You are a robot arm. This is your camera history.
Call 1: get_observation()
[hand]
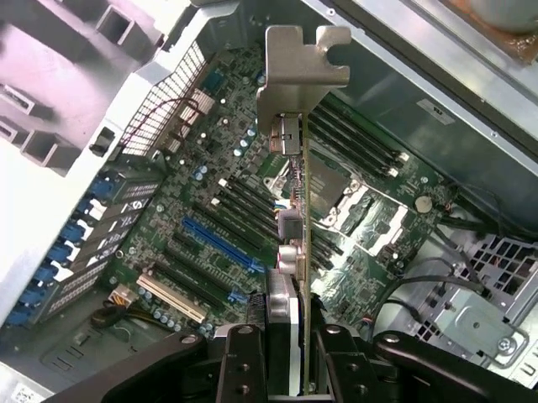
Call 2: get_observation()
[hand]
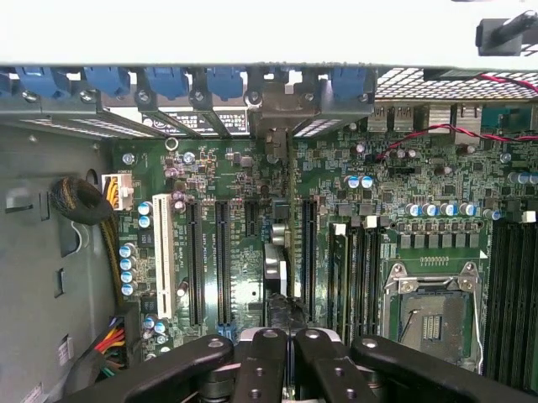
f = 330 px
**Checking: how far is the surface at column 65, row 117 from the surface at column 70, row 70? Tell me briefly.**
It comes to 2 centimetres.

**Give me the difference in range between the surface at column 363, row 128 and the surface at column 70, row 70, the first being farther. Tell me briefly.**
About 12 centimetres.

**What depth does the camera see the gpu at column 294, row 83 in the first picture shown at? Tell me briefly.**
Roughly 10 centimetres.

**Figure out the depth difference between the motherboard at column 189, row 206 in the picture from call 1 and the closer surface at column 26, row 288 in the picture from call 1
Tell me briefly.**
My estimate is 12 centimetres.

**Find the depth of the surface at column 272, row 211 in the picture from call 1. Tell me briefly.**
37 centimetres or so.

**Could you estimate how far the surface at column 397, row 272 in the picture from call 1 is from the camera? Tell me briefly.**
37 centimetres, roughly.

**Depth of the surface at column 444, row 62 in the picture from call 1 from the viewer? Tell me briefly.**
Roughly 38 centimetres from the viewpoint.

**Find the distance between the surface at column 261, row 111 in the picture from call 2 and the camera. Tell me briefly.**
Around 13 centimetres.

